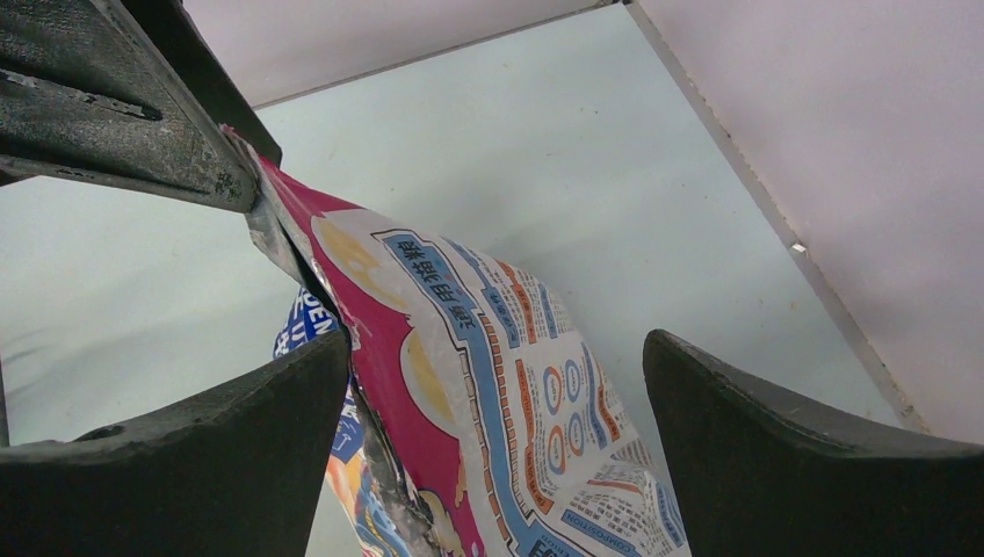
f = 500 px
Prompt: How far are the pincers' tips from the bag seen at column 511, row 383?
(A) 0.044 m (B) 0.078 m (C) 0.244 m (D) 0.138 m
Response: B

